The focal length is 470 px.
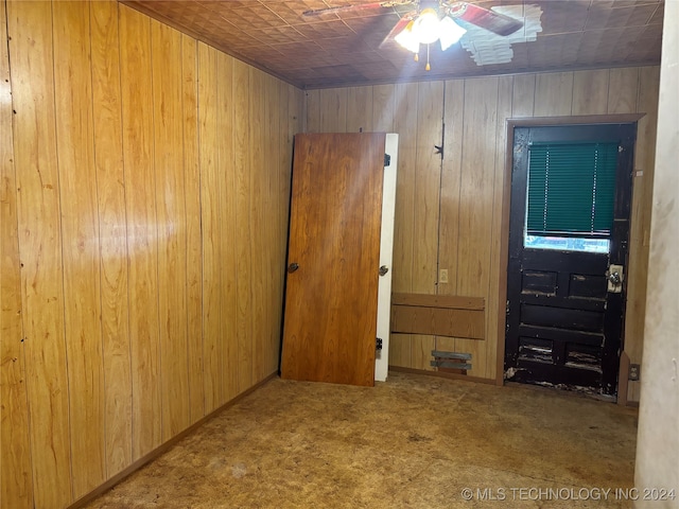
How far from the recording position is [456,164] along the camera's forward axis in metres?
3.72

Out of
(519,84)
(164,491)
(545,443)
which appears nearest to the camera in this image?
(164,491)

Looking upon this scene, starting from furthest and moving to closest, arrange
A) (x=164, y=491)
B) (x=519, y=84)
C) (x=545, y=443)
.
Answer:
(x=519, y=84), (x=545, y=443), (x=164, y=491)

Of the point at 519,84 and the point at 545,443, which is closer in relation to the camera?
the point at 545,443

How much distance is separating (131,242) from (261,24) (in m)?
1.39

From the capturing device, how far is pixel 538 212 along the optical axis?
3551mm

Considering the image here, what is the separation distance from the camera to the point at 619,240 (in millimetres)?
3352

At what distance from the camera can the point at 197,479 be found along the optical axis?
2.40 meters

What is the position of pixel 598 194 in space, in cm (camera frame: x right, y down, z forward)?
(188, -44, 338)

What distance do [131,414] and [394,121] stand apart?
9.39 feet

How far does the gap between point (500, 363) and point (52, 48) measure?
3.50 meters

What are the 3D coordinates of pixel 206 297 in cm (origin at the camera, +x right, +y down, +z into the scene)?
(-85, 27, 297)

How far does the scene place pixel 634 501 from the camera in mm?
1217

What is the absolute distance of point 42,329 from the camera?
77.0 inches

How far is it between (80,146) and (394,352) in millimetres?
2858

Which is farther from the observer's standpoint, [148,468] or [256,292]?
[256,292]

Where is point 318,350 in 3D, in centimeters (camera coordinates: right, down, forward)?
(-17, 77, 375)

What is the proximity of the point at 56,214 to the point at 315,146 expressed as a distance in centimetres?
219

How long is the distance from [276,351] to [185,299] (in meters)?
1.28

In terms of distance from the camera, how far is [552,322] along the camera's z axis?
359 cm

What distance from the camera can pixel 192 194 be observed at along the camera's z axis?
2.79m

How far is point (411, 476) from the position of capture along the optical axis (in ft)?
8.04

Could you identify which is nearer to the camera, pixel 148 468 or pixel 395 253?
pixel 148 468
